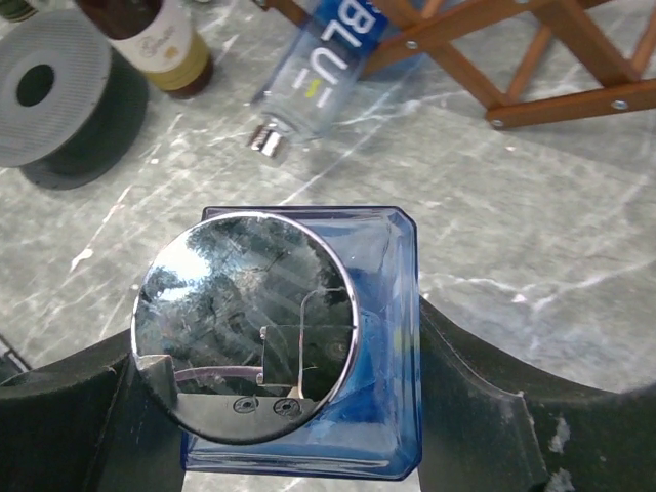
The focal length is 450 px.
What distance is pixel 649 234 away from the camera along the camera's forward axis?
0.351 meters

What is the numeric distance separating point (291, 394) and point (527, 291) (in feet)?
1.068

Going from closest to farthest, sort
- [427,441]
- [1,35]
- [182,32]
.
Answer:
[427,441] < [182,32] < [1,35]

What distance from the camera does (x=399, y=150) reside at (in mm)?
423

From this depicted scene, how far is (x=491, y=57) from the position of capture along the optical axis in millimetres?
425

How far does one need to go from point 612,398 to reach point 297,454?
0.239ft

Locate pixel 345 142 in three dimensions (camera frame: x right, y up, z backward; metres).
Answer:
(0.017, 0.102, -0.440)

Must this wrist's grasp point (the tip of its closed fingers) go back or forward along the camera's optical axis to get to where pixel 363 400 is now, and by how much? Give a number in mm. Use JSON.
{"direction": "back", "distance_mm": 47}

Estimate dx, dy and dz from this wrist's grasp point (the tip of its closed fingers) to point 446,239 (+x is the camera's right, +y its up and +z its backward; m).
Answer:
(0.111, 0.024, -0.240)

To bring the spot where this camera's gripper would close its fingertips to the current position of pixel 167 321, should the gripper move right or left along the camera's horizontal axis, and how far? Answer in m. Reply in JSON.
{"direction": "left", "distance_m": 0.024}

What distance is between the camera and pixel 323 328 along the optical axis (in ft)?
0.280

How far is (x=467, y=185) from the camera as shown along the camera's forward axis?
15.65 inches

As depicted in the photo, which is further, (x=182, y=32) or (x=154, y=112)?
(x=154, y=112)

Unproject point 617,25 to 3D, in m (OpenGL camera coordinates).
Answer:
(0.263, 0.200, -0.402)

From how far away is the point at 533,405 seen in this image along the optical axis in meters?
0.054

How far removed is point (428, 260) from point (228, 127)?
0.851 feet

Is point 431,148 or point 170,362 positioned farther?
point 431,148

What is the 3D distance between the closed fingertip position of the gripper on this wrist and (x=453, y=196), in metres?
0.283

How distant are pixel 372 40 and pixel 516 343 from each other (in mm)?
277

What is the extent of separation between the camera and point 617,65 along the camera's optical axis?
284mm

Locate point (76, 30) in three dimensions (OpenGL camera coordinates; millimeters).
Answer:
(-282, 242, -488)

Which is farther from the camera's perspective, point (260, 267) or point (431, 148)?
point (431, 148)

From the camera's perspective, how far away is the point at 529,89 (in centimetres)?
40.6

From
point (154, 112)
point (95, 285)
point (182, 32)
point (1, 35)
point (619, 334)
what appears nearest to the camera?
point (619, 334)

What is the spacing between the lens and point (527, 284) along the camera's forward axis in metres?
0.363

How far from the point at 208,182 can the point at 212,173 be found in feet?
0.036

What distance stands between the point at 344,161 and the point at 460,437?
1.221 feet
